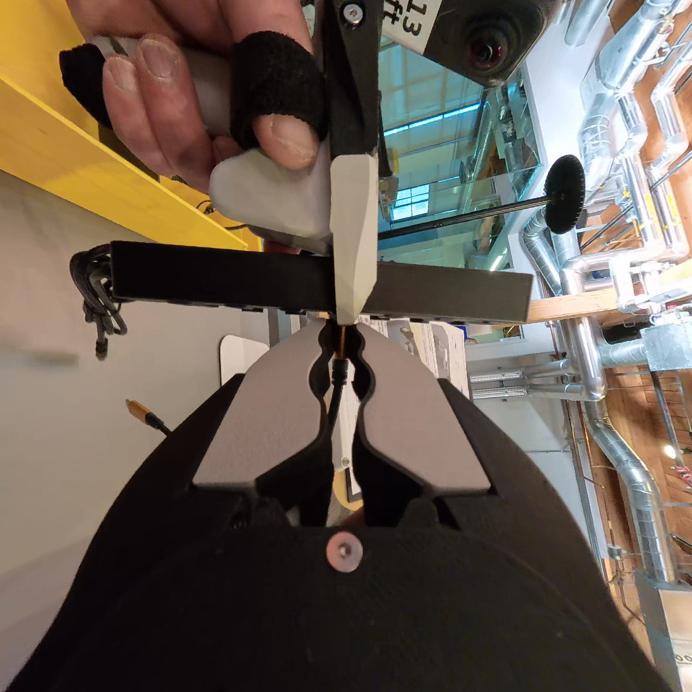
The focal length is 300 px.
1. the depth at pixel x=416, y=80?
About 5.007 metres
2. the depth at pixel x=114, y=16?
About 0.109 metres
3. the depth at pixel x=687, y=54?
About 2.061 metres
4. the depth at pixel x=19, y=643?
About 0.201 metres
5. the depth at pixel x=35, y=396?
About 0.230 metres
6. the depth at pixel x=150, y=320?
About 0.343 metres
